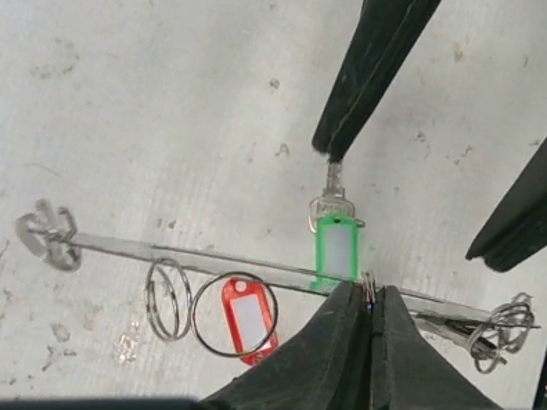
How far back from the lens is point (266, 122)? Report lengths in cm. Number only.
33.8
How far back from the lens is point (495, 32)? Report lengths in cm. Number only.
34.4
How far back from the lens is point (315, 367)? Report lengths in cm. Number only.
9.0
How far back from the lens is point (366, 184)? Report lengths in cm. Number only.
33.4
